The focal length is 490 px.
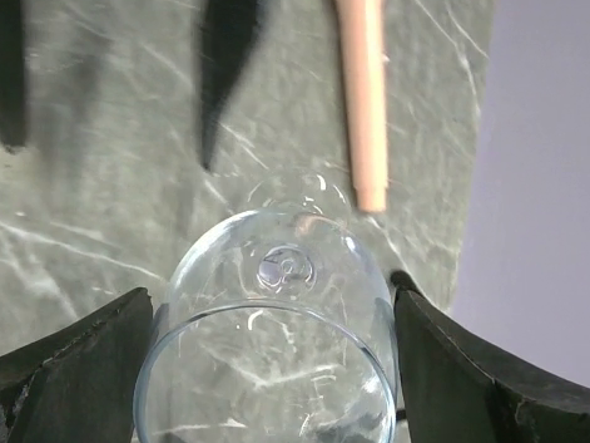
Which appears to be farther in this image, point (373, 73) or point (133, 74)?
point (373, 73)

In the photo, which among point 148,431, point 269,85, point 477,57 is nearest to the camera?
point 148,431

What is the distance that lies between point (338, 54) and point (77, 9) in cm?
21.8

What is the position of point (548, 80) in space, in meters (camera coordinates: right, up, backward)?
(0.270, 0.149, -0.530)

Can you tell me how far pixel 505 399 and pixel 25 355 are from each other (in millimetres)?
84

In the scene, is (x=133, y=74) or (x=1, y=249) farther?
(x=133, y=74)

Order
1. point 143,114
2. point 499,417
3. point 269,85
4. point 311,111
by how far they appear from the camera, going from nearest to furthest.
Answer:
point 499,417 → point 143,114 → point 269,85 → point 311,111

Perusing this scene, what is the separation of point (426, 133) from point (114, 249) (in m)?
0.339

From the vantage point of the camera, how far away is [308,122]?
424 mm

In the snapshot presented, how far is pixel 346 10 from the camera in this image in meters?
0.411

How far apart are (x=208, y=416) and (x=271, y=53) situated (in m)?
0.323

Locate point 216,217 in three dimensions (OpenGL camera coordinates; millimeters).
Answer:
(-61, 3, -378)

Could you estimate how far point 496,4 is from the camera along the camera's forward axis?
578mm

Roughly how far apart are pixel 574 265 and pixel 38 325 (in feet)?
1.571

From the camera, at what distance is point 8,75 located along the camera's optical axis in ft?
0.629

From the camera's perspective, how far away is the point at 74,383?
0.305 ft

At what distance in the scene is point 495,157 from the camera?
0.564 m

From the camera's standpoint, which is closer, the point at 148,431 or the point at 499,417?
the point at 499,417

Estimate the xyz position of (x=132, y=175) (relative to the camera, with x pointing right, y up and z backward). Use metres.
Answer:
(-0.111, 0.031, -0.336)

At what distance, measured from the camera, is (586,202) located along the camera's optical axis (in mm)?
489

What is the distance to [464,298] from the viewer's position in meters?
0.576

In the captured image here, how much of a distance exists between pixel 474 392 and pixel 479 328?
20.47 inches

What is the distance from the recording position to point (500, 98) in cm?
56.8
